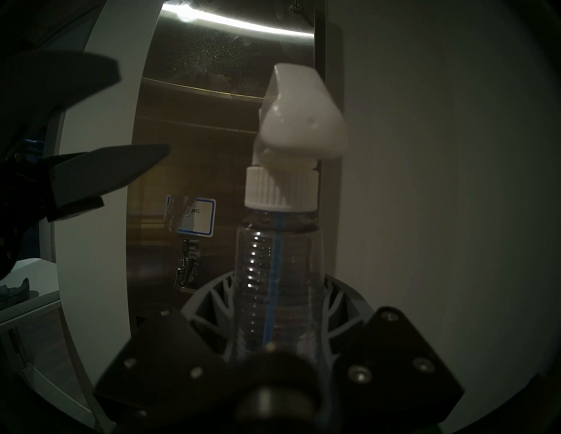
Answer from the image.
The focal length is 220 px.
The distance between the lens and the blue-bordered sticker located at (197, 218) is 32.6 centimeters.
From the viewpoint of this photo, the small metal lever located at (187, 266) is 33.0 centimeters away.
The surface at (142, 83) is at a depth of 33.1 centimeters.
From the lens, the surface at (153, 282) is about 33.7 centimeters away.
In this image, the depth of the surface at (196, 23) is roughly 32.0 centimeters.
